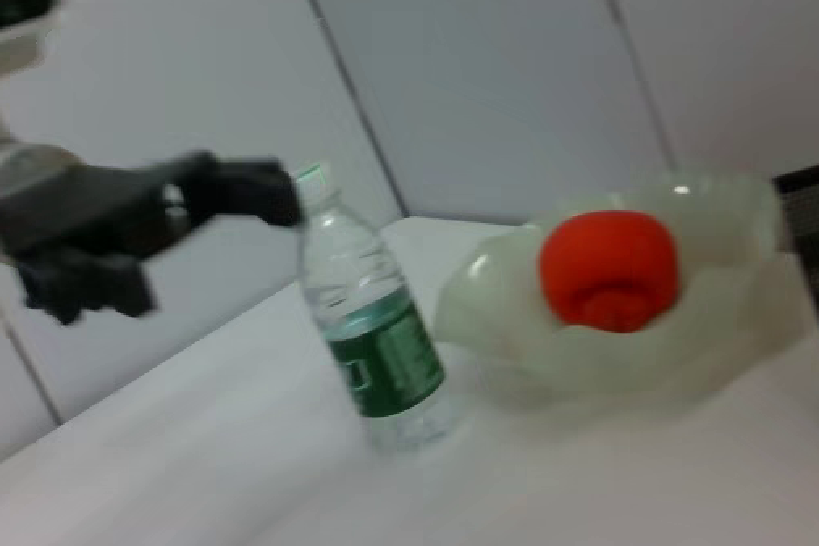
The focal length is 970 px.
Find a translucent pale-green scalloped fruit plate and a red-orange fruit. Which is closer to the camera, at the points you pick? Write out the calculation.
Translucent pale-green scalloped fruit plate: pixel (724, 322), depth ≈ 53.5 cm
Red-orange fruit: pixel (609, 270), depth ≈ 60.2 cm
Depths: 53.5 < 60.2
Closer to the camera: translucent pale-green scalloped fruit plate
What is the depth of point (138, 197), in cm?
43.4
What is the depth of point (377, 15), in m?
0.925
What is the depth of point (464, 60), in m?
0.840
